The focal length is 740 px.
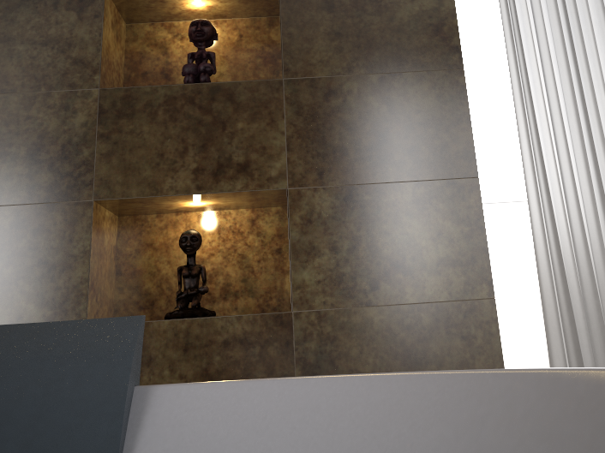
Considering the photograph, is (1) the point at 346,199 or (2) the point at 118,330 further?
(1) the point at 346,199

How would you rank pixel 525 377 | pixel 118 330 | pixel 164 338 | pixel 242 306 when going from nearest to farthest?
pixel 525 377 → pixel 118 330 → pixel 164 338 → pixel 242 306

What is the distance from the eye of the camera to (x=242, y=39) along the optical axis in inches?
105

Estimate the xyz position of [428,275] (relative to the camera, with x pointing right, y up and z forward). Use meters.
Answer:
(0.37, -0.14, 2.24)

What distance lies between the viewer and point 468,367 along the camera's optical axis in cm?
220

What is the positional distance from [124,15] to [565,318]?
5.83ft

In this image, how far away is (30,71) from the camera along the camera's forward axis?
7.78 feet

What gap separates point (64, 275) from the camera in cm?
227

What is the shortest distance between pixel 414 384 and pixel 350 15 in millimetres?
1542

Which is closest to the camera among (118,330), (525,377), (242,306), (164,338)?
(525,377)

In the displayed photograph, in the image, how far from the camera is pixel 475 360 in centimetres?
221

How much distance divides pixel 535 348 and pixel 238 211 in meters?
2.72

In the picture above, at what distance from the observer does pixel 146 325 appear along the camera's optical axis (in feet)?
7.36

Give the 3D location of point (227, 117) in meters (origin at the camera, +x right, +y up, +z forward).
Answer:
(-0.24, 0.34, 2.33)

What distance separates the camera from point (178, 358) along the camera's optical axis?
7.31ft

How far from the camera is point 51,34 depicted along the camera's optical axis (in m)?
2.39

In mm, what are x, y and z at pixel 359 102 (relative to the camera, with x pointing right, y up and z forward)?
(180, 389, 2328)

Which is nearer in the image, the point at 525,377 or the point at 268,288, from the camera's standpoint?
the point at 525,377

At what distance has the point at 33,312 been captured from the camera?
7.41ft

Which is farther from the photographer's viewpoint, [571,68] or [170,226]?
[170,226]

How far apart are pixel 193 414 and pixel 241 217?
1286 millimetres

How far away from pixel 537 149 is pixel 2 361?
155 centimetres

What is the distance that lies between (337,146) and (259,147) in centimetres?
24
